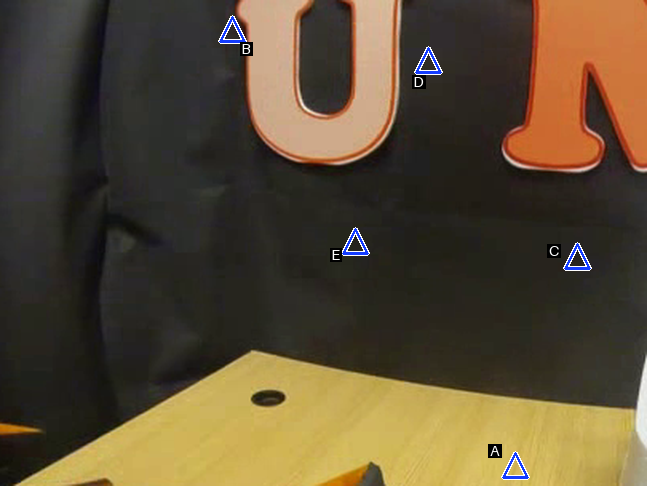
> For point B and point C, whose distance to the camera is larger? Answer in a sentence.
Point B sits farther back.
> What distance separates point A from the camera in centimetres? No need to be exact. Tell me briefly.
Somewhere near 51 cm.
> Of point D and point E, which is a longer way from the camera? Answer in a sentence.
The more distant is point E.
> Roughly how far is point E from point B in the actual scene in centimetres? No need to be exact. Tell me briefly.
Just about 41 cm.
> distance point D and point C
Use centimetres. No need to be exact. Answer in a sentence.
That's roughly 32 cm.
